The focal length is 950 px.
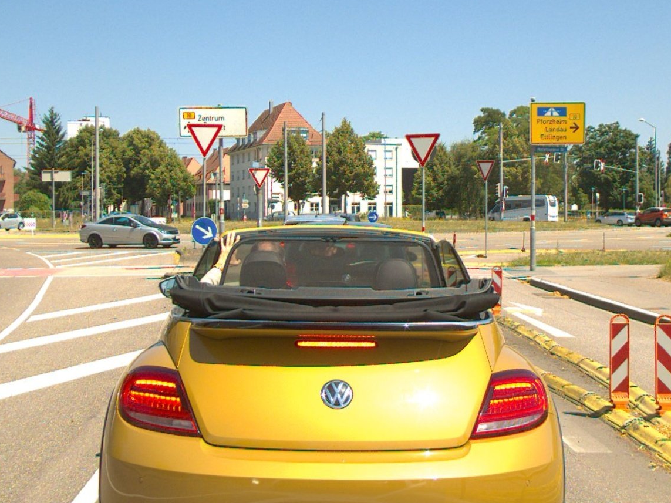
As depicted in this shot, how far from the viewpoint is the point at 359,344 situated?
11.6 ft

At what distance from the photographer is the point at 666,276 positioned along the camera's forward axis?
2094 cm

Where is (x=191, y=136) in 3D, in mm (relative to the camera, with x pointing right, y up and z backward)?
(-3850, 2920, -25202)

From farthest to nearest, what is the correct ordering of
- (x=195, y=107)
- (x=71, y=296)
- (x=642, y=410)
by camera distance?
1. (x=195, y=107)
2. (x=71, y=296)
3. (x=642, y=410)

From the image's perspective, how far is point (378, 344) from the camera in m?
3.45

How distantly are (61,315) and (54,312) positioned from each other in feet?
1.62

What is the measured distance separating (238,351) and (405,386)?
617 mm

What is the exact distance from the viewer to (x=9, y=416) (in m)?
7.26

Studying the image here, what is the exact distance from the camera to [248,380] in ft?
11.0

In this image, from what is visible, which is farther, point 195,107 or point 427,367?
point 195,107

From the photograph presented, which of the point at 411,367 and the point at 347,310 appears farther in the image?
the point at 347,310

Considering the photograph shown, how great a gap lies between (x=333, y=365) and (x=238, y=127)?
884 inches

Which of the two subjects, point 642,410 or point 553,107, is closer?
point 642,410

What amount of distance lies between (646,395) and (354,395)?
5322mm

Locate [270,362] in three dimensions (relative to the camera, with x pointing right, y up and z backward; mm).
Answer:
(-231, -378, -3410)

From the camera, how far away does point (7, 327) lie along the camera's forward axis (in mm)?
13432

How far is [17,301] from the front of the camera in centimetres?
1754

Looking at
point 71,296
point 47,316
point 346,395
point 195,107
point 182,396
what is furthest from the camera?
point 195,107

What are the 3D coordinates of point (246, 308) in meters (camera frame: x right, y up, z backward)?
(-0.34, -0.21, -3.68)

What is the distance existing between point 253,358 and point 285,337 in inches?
5.3

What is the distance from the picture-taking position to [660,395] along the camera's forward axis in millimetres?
7354

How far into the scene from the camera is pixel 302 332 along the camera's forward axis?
3.34 m

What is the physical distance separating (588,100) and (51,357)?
18.8 m
